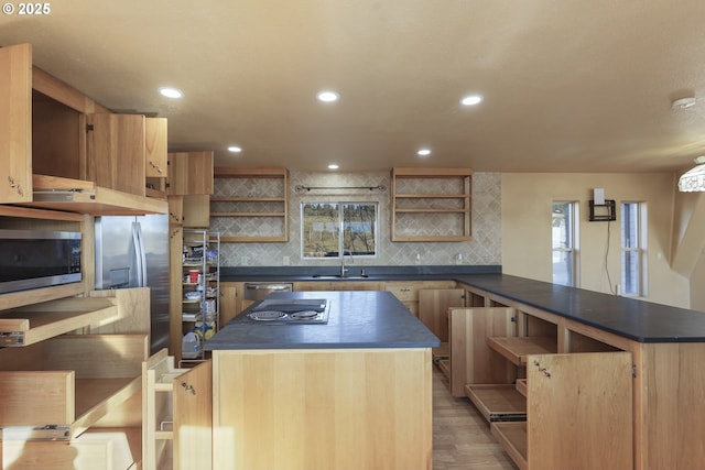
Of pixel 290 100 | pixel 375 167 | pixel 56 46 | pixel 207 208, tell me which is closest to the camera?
pixel 56 46

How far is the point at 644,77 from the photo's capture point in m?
1.96

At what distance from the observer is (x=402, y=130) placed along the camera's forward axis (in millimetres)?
2904

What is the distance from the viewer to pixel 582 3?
52.8 inches

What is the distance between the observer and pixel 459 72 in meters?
1.89

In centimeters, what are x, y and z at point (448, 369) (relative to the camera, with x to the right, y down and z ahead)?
(84, 117, 299)

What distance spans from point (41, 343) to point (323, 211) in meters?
3.26

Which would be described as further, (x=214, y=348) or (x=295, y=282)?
(x=295, y=282)

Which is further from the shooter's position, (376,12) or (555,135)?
(555,135)

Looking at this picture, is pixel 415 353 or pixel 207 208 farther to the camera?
pixel 207 208

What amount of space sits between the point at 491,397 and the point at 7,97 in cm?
319

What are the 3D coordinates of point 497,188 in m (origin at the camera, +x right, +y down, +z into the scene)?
(2.00, -0.64, 4.75)

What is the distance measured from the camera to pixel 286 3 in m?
1.33

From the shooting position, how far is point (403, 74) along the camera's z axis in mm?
1910

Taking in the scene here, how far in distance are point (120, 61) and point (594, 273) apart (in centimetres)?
564

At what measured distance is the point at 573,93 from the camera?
2.16 metres

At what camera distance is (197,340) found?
3.63 m

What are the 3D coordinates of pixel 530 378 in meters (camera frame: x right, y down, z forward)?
(0.84, 0.68, 1.63)

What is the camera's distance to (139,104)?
234 cm

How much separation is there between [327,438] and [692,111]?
329 centimetres

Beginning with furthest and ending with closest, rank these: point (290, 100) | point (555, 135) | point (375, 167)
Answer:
point (375, 167), point (555, 135), point (290, 100)

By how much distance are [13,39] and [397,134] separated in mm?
2422

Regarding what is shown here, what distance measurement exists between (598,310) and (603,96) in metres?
1.36
